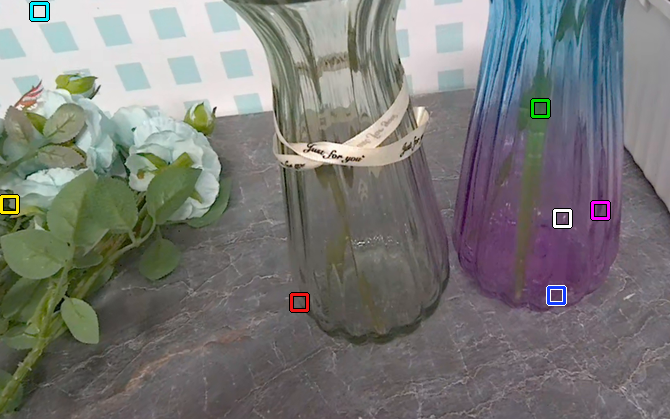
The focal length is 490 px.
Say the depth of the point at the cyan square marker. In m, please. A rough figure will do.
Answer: 0.55
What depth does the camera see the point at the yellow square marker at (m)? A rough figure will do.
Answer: 0.40
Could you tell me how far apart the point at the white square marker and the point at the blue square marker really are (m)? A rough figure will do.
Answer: 0.05
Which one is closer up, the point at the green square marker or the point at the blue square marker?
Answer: point at the green square marker
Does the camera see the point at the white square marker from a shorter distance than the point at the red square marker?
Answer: Yes.
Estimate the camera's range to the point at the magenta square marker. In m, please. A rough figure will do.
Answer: 0.26
